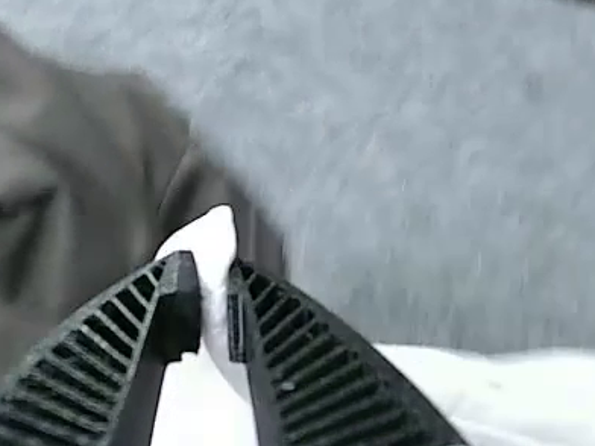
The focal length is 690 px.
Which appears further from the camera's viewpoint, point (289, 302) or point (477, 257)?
point (477, 257)

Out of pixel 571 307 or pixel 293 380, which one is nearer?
pixel 293 380

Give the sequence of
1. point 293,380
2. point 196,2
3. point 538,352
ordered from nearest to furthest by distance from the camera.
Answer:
point 293,380, point 538,352, point 196,2

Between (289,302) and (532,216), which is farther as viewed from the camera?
(532,216)

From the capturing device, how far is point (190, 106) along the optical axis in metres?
0.331

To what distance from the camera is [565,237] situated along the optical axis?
31.9 cm

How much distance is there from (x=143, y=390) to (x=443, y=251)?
8.86 inches

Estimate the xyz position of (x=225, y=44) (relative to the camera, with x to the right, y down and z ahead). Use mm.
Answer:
(-37, -92, 347)

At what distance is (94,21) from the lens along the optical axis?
348mm

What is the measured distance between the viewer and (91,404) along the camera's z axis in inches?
3.54

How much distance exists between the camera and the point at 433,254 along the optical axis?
0.310 metres

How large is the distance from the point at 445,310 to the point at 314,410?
0.218m

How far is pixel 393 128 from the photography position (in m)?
0.334

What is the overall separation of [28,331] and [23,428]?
148mm

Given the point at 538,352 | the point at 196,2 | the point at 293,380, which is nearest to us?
the point at 293,380

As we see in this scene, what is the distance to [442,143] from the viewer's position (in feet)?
1.093

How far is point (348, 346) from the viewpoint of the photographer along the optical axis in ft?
0.338

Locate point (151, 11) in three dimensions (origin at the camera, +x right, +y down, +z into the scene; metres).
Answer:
(-0.077, -0.112, 0.353)

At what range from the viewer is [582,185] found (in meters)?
0.330

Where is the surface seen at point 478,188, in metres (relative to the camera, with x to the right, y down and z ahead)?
(0.082, -0.016, 0.325)

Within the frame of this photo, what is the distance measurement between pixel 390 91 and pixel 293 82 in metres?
0.048

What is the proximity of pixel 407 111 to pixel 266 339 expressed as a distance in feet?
0.817

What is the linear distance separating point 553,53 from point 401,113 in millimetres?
88
